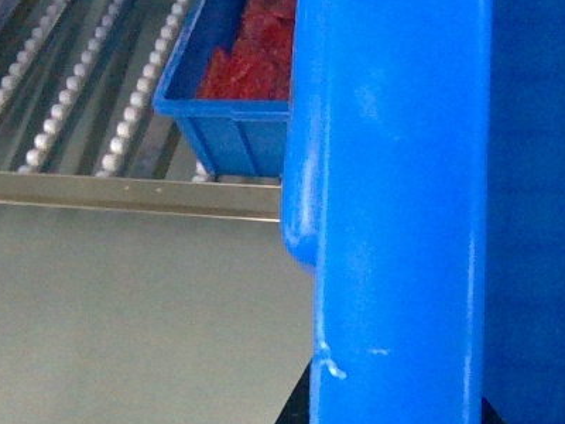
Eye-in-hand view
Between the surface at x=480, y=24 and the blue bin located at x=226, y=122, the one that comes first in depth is the surface at x=480, y=24.
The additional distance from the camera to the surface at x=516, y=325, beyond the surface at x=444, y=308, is 5 inches.
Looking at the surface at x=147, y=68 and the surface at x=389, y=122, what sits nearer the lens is the surface at x=389, y=122.
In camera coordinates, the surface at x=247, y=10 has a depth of 39 inches.
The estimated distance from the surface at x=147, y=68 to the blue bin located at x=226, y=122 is 15 inches.
